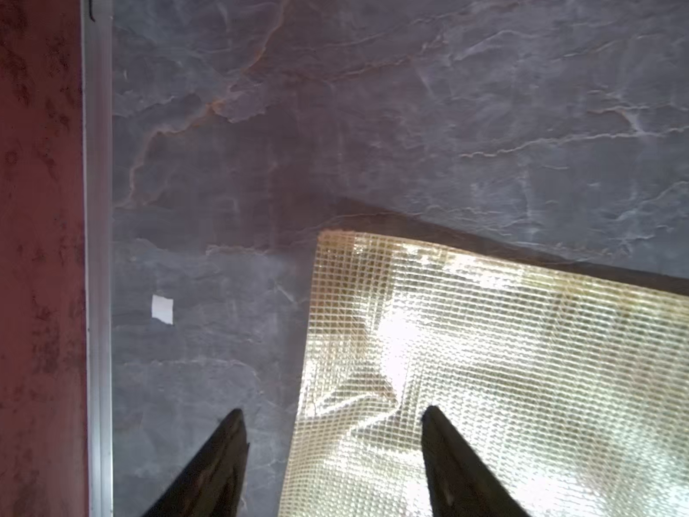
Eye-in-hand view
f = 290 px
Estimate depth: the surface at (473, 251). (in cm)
approximately 13 cm
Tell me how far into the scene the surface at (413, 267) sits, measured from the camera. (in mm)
approximately 135 mm
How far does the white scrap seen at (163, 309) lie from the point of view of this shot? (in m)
approximately 0.15 m
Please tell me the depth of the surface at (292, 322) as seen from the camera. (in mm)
approximately 145 mm
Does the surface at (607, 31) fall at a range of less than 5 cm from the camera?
no
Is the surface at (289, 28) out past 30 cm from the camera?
no
